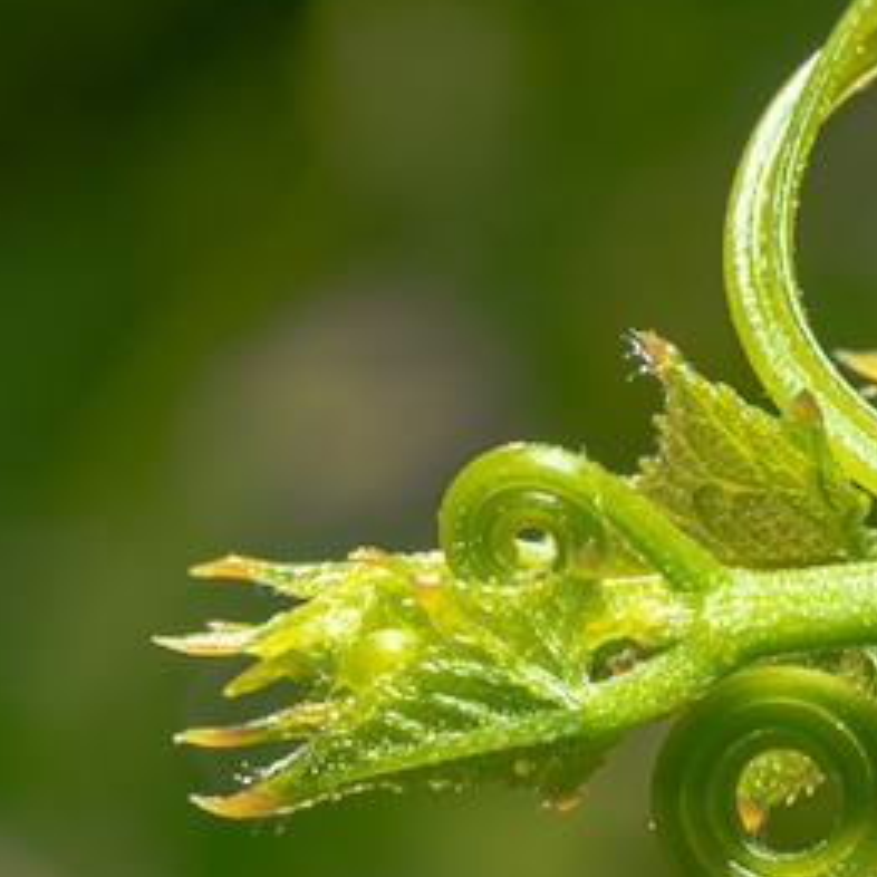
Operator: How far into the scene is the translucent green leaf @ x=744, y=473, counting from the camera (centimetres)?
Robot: 11.5 cm
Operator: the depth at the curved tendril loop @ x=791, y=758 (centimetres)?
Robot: 11.9 cm
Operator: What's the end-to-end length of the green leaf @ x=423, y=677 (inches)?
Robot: 0.6 in
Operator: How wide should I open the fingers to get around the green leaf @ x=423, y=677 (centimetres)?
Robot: 0.7 cm
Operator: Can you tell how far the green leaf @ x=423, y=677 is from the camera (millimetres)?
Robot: 113 mm
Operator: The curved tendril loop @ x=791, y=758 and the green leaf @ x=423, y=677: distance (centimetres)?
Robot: 1.3 cm
